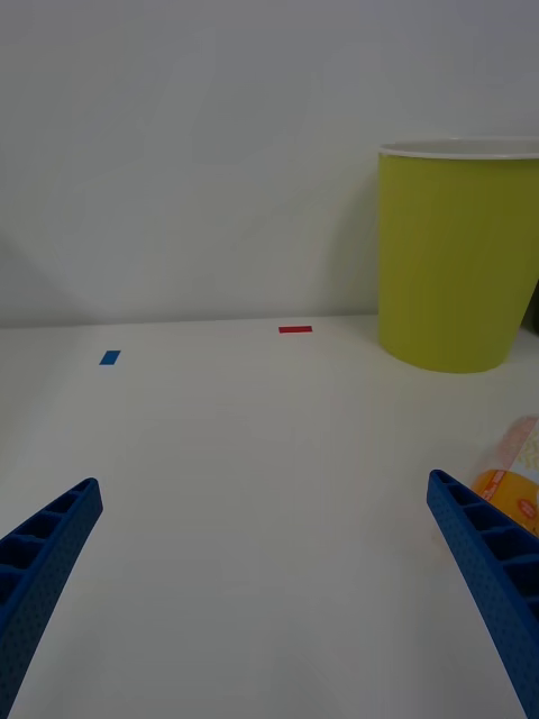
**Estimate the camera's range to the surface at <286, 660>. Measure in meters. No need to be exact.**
Roughly 0.25 m.

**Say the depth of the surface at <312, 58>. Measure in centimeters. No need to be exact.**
50 cm, roughly.

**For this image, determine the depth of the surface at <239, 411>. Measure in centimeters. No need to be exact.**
Roughly 45 cm.

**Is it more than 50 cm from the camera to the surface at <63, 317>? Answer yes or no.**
yes

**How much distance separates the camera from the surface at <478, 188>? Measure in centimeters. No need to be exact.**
I'd say 39 cm.

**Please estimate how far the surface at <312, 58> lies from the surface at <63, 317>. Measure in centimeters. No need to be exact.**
Estimated: 48 cm.

